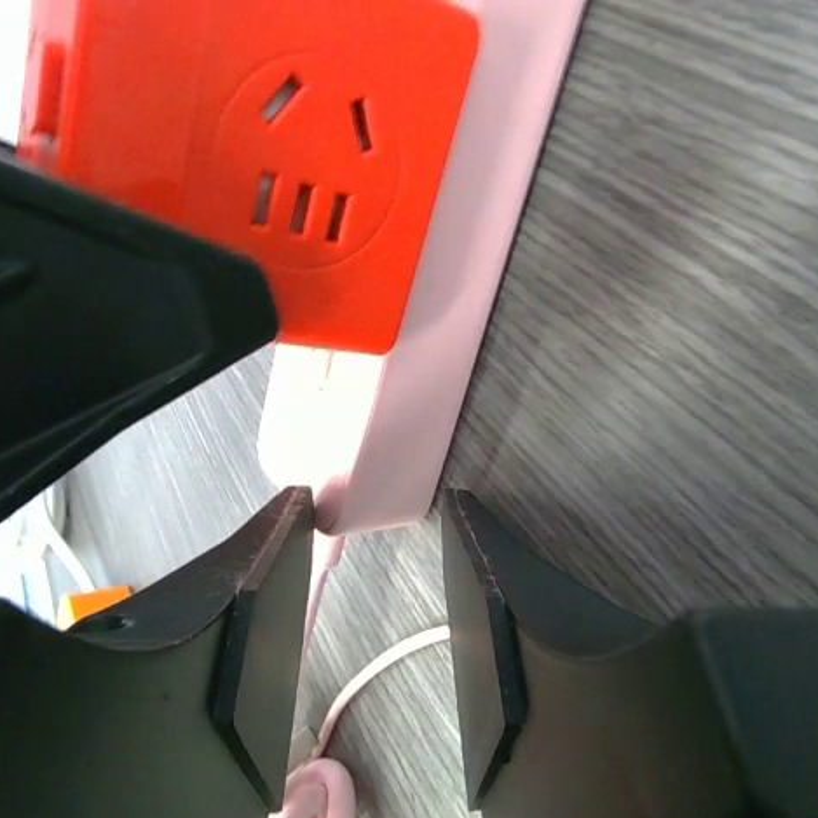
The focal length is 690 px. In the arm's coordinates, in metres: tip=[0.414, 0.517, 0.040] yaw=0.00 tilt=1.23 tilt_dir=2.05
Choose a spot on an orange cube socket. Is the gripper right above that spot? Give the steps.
Orange cube socket: pixel (276, 129)
Spot straight below the gripper: (377, 500)
Gap right in the picture ≈ 0.040 m, after correcting for the viewing angle (in raw pixels, the point is left of the landing spot)
Gap up in the picture ≈ 0.052 m
Picture right, in the arm's axes = (cos(yaw), sin(yaw)) = (cos(0.00), sin(0.00)) = (1.000, 0.000)
Picture up, in the arm's axes = (-sin(yaw), cos(yaw)) = (0.000, 1.000)
Move = gap right * picture right + gap up * picture up = 0.040 * (1.000, 0.000) + 0.052 * (0.000, 1.000) = (0.040, 0.052) m
New position = tip + move = (0.414, 0.517) + (0.040, 0.052) = (0.454, 0.569) m
Distance to move = sqrt(0.040^2 + 0.052^2) = 0.066 m
Lined up (within 0.02 m)? 0.066 >= 0.02, so no
